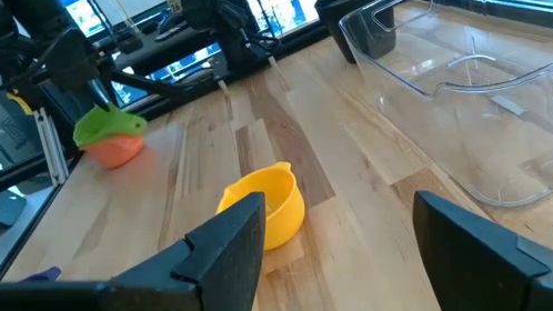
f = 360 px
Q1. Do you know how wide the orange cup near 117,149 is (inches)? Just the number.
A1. 1.9

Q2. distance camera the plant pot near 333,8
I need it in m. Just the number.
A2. 0.503

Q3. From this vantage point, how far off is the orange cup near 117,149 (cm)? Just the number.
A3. 56.2

